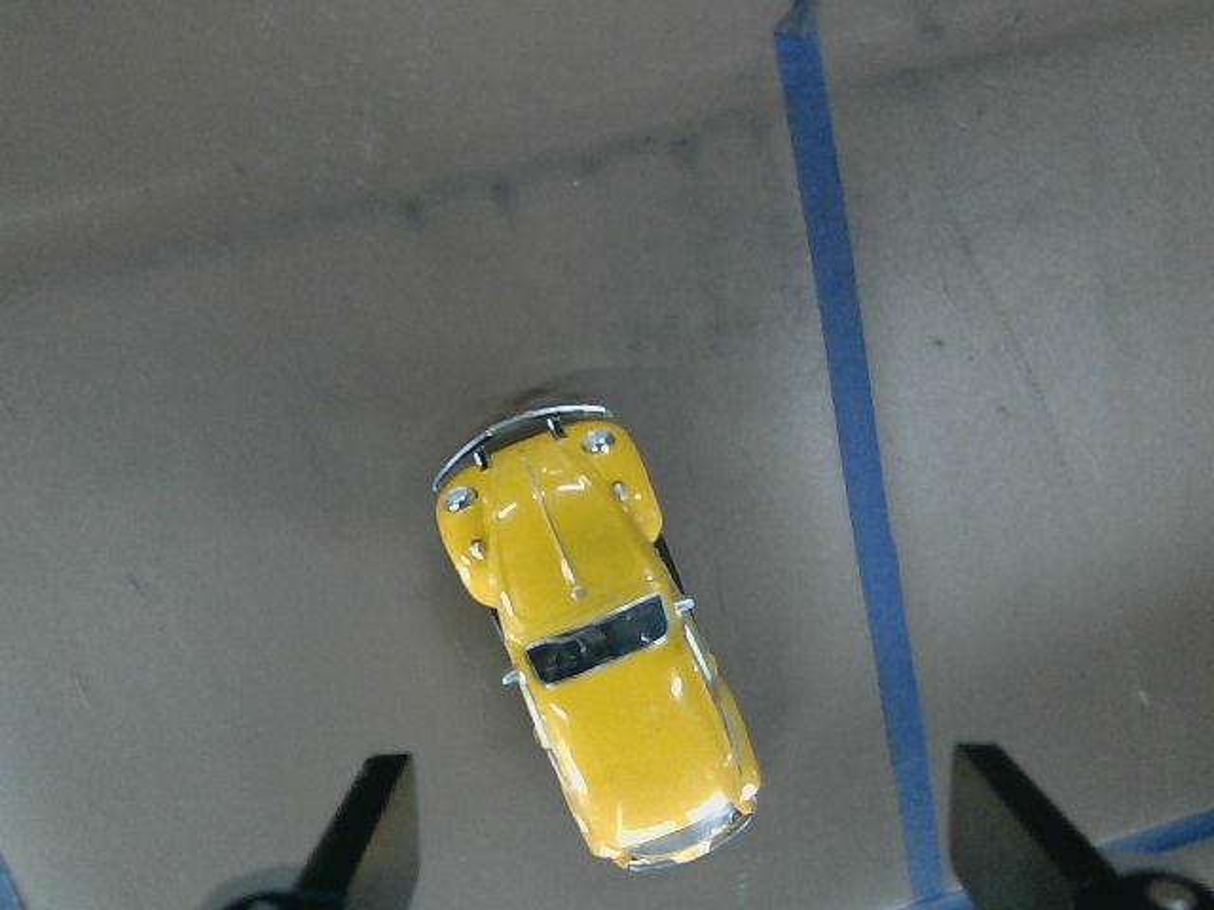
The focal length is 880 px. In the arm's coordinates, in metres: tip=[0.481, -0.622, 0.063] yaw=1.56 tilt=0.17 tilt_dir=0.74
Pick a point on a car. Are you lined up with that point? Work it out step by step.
Car: pixel (545, 507)
Spot straight below the gripper: (654, 709)
Gap right in the image ≈ -0.020 m
Gap up in the image ≈ 0.040 m
Image right, in the arm's axes = (cos(yaw), sin(yaw)) = (cos(1.56), sin(1.56)) = (0.011, 1.000)
Image up, in the arm's axes = (-sin(yaw), cos(yaw)) = (-1.000, 0.011)
Move = gap right · image right + gap up · image up = -0.020 · (0.011, 1.000) + 0.040 · (-1.000, 0.011) = (-0.040, -0.020) m
Target = tip + move = (0.481, -0.622) + (-0.040, -0.020) = (0.441, -0.642) m
Distance to move = √((-0.040)² + (-0.020)²) = 0.045 m
Lined up (within 0.02 m)? 0.045 ≥ 0.02, so no
